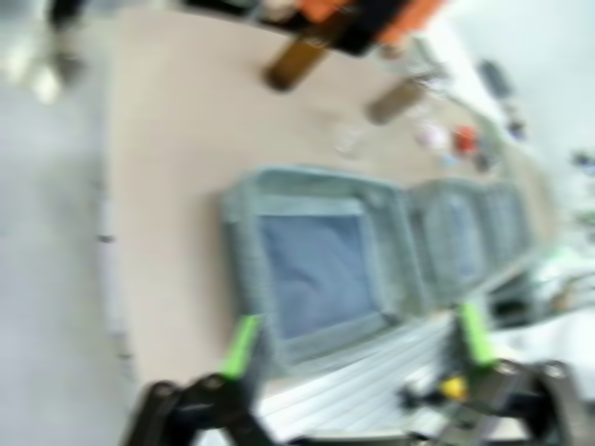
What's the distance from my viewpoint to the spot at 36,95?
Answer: I'd say 37.9in.
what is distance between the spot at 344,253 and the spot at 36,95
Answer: The distance is about 51.7in.
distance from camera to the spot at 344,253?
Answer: Approximately 19.6in.
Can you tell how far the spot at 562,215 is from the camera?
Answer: The spot at 562,215 sits about 99.0in away.
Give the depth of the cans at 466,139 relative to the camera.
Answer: Maybe 34.2in.
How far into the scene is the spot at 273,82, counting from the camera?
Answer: Depth: 20.1in.
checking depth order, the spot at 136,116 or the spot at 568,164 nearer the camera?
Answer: It looks like the spot at 136,116 is nearer.
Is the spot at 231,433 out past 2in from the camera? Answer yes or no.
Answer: Yes
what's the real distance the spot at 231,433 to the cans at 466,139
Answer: About 39.0in, straight-line.
